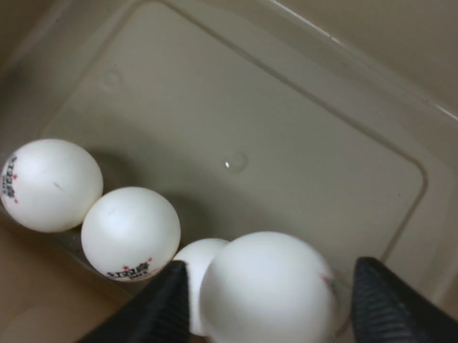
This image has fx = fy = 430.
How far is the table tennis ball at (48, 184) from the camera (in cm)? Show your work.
True size ≈ 3.8 cm
Edges: (20, 223), (78, 145)
Size in pixels = √((78 − 20)² + (223 − 145)²) = 97 px
Depth = focal length × true size ÷ size in pixels = 430 × 3.8 ÷ 97 = 16.8 cm
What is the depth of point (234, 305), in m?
0.099
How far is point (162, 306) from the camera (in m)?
0.090
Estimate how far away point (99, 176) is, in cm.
18.4
